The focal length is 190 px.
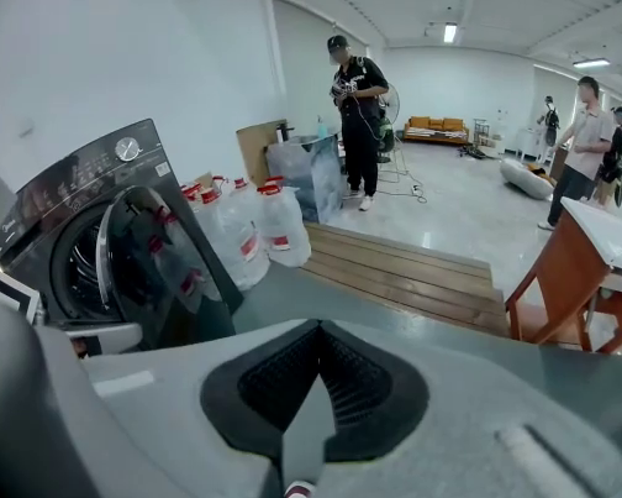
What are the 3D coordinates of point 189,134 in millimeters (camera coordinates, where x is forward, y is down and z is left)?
(999, -753, 839)

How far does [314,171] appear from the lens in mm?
1401

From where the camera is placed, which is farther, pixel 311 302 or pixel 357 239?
pixel 357 239

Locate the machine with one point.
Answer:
(79, 226)

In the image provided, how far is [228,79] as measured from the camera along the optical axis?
1.031 meters

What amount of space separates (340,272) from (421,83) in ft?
17.809

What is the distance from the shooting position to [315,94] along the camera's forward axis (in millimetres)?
2001

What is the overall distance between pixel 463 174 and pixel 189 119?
141.23 inches

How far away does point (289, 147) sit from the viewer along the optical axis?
4.460ft

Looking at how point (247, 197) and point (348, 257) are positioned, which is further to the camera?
point (348, 257)

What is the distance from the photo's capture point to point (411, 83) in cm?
329.2

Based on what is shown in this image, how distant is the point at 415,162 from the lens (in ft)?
9.588

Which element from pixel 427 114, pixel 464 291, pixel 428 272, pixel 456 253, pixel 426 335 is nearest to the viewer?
pixel 426 335

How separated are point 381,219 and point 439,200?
34.16 inches

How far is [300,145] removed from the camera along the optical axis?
128.4cm

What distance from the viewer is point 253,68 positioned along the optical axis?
1138 mm

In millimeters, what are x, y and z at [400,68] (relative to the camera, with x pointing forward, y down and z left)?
(3169, -4583, -2272)

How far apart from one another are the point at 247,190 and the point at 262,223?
0.257 meters
